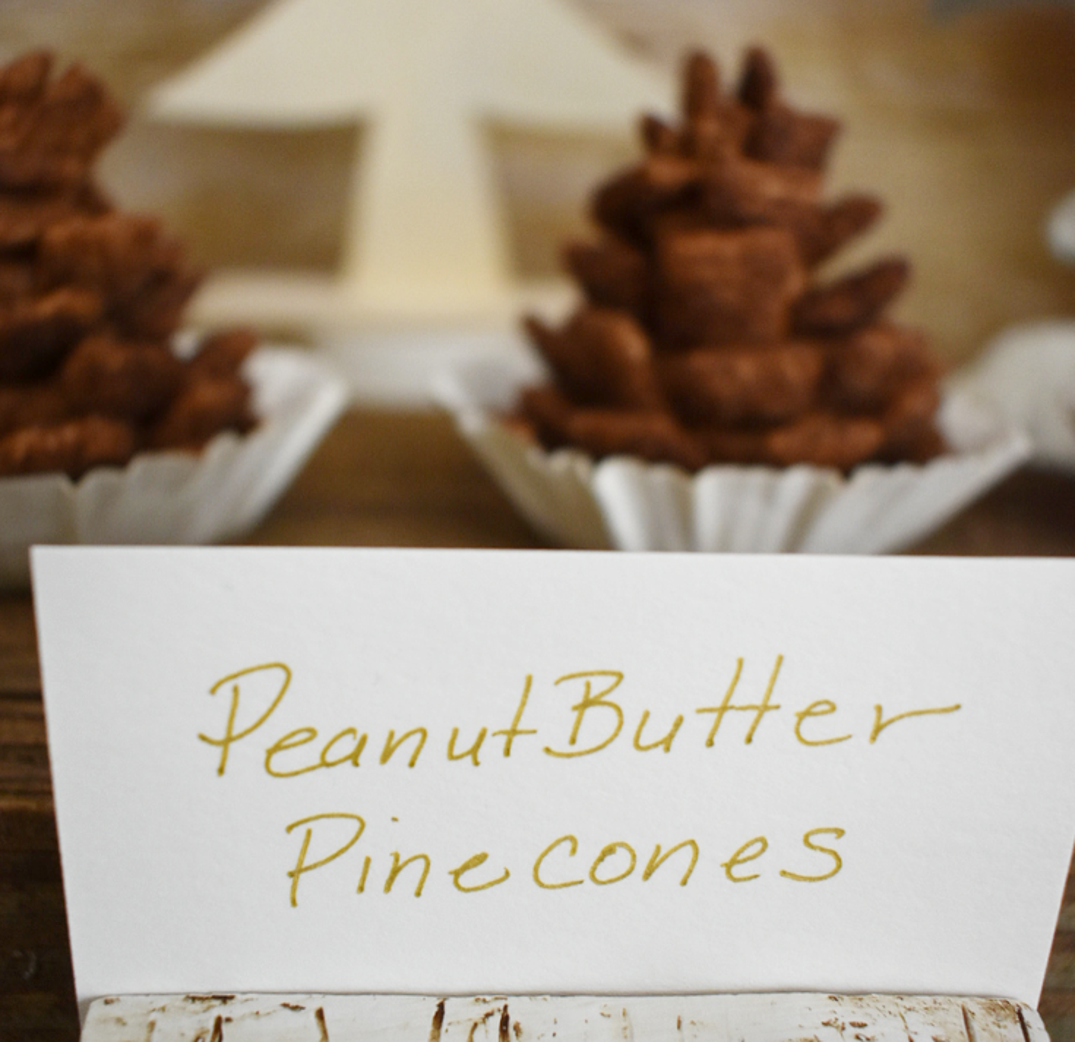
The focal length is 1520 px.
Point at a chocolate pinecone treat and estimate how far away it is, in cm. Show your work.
Pixel: (733, 302)
Opposite edges: (689, 59), (780, 466)
Apparent span = sqrt((780 - 689)**2 + (466 - 59)**2) = 417 px
Real span ~ 5.2 cm
Depth = focal length * real span / apparent span = 1520 * 5.2 / 417 = 19.0 cm
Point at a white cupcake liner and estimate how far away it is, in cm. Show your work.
Pixel: (727, 489)
Opposite edges: (490, 471), (1004, 476)
Apparent span = sqrt((1004 - 490)**2 + (476 - 471)**2) = 514 px
Real span ~ 6.1 cm
Depth = focal length * real span / apparent span = 1520 * 6.1 / 514 = 18.0 cm
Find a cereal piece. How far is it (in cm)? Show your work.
Pixel: (742, 382)
Opposite edges: (664, 390), (821, 375)
Apparent span = sqrt((821 - 664)**2 + (390 - 375)**2) = 158 px
Real span ~ 1.9 cm
Depth = focal length * real span / apparent span = 1520 * 1.9 / 158 = 18.3 cm
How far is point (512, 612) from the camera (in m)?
0.144
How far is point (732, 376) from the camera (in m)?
0.182
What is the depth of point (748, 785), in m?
0.147
